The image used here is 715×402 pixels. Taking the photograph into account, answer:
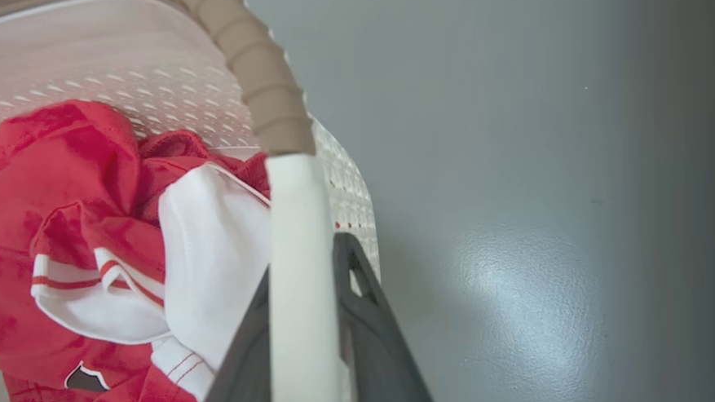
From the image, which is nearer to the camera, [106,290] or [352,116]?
[106,290]

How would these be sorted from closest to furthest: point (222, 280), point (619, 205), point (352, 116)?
point (222, 280) → point (619, 205) → point (352, 116)

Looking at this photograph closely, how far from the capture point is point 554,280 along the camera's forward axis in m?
0.18

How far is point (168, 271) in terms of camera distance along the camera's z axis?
0.16m

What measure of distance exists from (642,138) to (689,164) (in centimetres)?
1.9

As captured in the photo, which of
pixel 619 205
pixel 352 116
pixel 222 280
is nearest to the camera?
pixel 222 280

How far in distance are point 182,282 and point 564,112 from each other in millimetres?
180

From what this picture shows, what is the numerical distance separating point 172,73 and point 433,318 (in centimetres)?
16.1

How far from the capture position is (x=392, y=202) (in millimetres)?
205

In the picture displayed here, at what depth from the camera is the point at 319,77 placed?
0.22 metres

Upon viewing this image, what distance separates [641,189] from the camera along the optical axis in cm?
17.8

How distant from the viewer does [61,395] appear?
19.6cm

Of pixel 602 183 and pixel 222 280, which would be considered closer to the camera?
pixel 222 280

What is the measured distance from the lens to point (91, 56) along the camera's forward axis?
5.36 inches

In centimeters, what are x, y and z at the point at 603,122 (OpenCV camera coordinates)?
(10.4, -3.3, 18.4)

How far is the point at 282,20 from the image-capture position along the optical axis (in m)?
0.23

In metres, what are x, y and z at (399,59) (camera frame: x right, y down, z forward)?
(0.021, -0.072, 0.210)

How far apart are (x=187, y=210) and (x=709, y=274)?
0.688 ft

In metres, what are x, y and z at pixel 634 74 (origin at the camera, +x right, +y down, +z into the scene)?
(0.115, -0.053, 0.182)

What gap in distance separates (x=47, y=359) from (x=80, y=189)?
9.5cm

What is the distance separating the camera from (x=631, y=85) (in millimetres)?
182

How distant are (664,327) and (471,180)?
0.314ft
